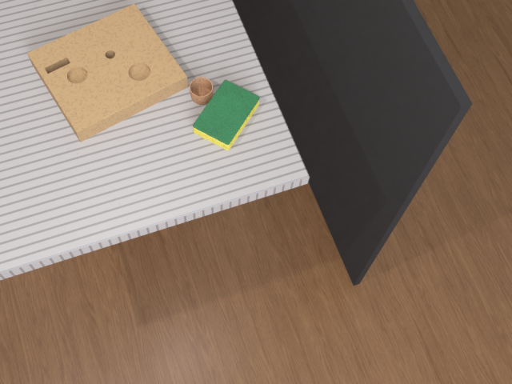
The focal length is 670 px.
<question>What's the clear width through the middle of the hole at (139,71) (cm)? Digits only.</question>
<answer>3.8</answer>
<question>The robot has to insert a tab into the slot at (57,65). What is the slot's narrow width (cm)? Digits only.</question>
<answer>1.4</answer>
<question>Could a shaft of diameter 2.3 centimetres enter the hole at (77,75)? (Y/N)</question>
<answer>Y</answer>
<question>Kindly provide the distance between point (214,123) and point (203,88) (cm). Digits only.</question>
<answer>9.1</answer>
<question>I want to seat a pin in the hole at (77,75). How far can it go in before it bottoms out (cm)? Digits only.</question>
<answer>0.9</answer>
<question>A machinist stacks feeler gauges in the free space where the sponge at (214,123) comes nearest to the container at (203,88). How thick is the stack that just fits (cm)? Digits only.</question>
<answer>0.5</answer>
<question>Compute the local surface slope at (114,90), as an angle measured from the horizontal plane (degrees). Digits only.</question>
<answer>0</answer>
